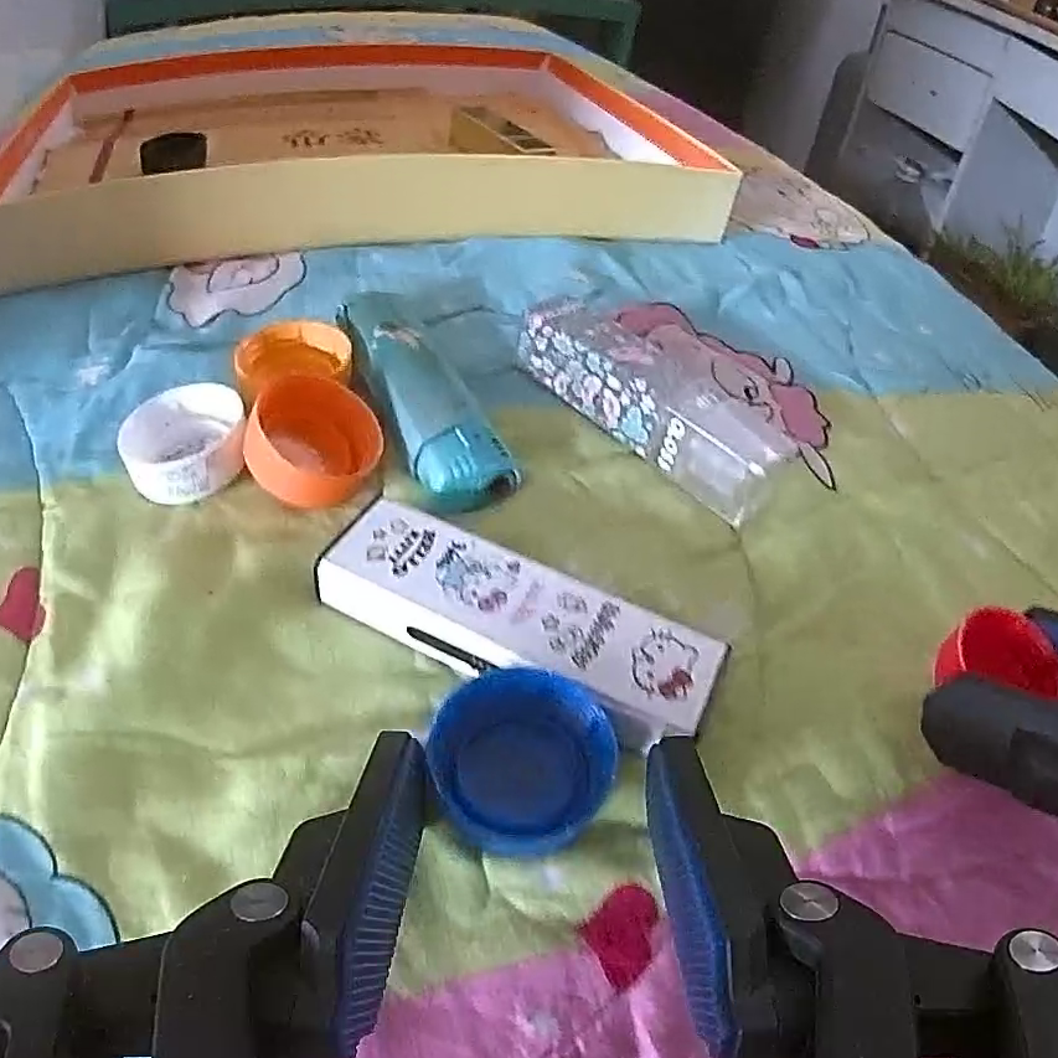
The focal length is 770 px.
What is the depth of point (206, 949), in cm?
6.8
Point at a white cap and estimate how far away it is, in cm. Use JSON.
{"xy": [181, 444], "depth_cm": 16.0}
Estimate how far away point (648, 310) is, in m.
0.24
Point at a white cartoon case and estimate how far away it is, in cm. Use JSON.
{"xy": [516, 609], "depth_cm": 14.2}
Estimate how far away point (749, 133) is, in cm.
222.8
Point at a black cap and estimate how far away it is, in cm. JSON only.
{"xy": [171, 149], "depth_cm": 26.5}
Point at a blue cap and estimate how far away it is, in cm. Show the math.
Position in the image: (526, 774)
Endpoints: (515, 666), (533, 857)
Apparent span = √((533 − 515)² + (857 − 666)²) = 192 px
True span ≈ 3.2 cm
Distance from the camera = focal length × true span ÷ apparent span = 770 × 3.2 ÷ 192 = 12.8 cm
